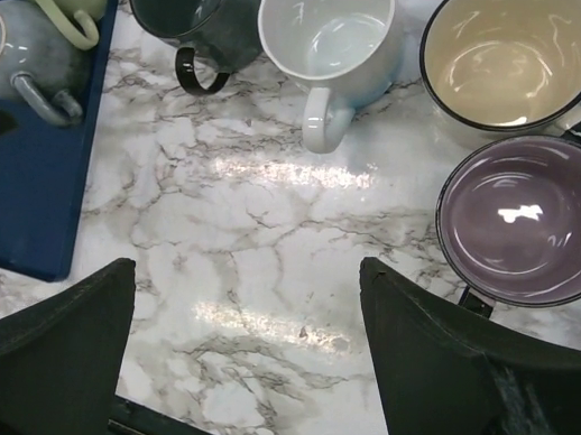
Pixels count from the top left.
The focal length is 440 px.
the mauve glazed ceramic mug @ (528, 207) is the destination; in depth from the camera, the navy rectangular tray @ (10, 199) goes closer
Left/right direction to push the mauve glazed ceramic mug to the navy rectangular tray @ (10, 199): left.
